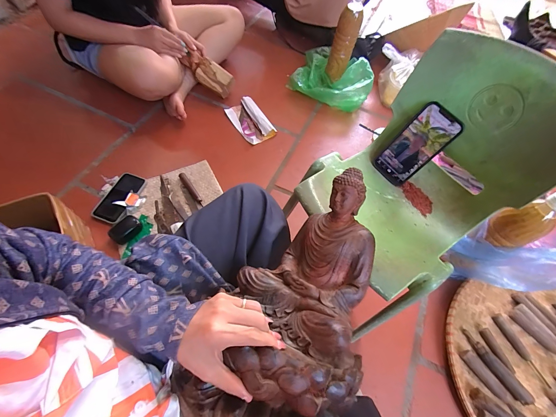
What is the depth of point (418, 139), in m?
0.522
